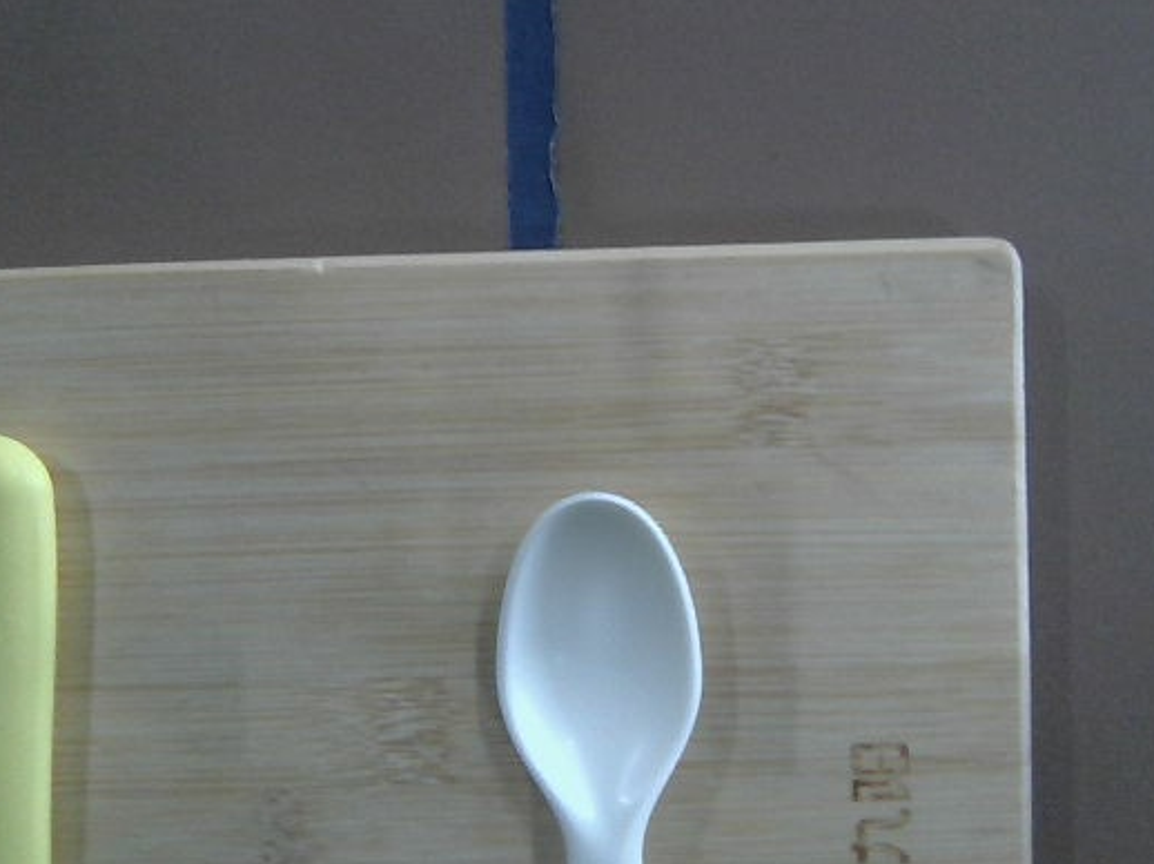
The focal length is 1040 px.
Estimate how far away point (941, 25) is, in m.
0.188
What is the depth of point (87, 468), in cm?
18.1
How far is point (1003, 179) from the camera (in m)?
0.188
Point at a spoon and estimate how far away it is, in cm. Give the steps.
Position in the image: (595, 655)
Endpoints: (497, 682), (700, 682)
Apparent size = 700 − 497 = 203 px
Physical size ≈ 3.4 cm
Depth = focal length × physical size / apparent size = 1040 × 3.4 / 203 = 17.4 cm
